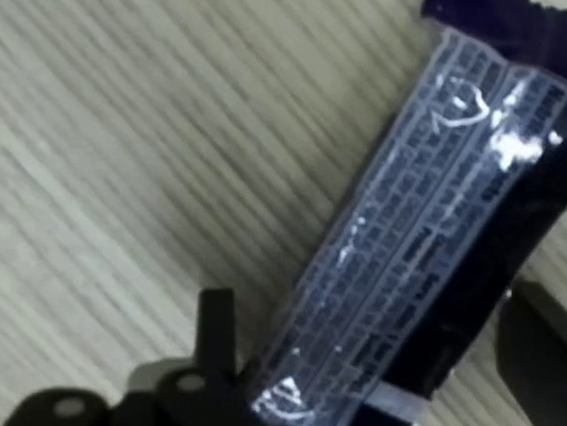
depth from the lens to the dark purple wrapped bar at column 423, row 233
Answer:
14.5 cm.
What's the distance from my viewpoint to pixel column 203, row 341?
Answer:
13.9 cm.
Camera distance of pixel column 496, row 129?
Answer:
14.1 cm.
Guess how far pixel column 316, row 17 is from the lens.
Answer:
15.4 cm.
